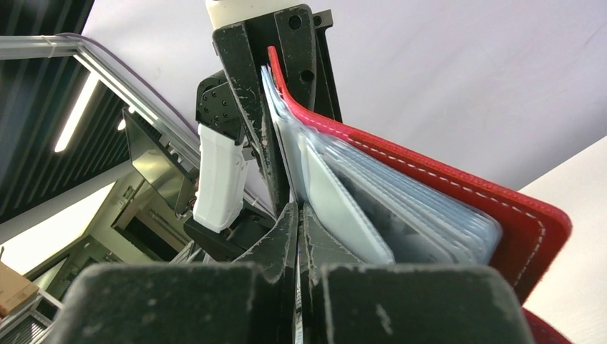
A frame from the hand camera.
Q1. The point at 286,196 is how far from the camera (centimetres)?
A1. 16.7 cm

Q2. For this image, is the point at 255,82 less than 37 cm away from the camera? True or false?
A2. true

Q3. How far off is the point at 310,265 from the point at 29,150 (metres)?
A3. 3.712 m

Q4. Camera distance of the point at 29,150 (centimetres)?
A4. 281.2 cm

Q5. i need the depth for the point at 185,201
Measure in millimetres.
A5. 742 mm

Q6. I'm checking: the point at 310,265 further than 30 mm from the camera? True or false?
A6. true

